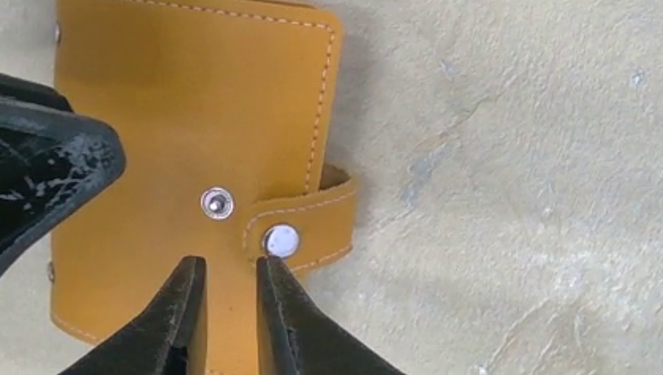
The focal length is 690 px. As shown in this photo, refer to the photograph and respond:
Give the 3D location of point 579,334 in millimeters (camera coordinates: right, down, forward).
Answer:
(70, 42, 205)

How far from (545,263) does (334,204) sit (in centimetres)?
6.3

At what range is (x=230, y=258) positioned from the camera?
184mm

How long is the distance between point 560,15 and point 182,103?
0.097 m

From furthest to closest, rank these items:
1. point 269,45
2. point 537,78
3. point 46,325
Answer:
point 46,325 > point 537,78 > point 269,45

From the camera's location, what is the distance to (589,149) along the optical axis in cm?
18.9

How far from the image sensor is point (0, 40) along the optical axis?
191 millimetres

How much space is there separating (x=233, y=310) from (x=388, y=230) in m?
0.050

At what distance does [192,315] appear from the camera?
0.352ft

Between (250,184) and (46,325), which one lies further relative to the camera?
(46,325)

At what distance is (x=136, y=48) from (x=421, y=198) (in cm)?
8.7

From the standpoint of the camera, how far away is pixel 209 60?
16.6 centimetres

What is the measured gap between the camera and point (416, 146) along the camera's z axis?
0.192 m

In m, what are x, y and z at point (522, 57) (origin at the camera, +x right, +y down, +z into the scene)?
(0.048, -0.033, 0.183)

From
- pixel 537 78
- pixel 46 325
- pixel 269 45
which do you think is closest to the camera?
pixel 269 45

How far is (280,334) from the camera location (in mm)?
98

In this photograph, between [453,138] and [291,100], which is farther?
[453,138]

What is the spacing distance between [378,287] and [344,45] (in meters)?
0.071

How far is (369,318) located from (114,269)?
0.252 ft

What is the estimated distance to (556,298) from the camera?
0.202m

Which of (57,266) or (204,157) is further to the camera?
(57,266)

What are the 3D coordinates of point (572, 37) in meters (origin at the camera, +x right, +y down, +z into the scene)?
(0.059, -0.037, 0.181)

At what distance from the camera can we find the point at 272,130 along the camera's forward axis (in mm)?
170
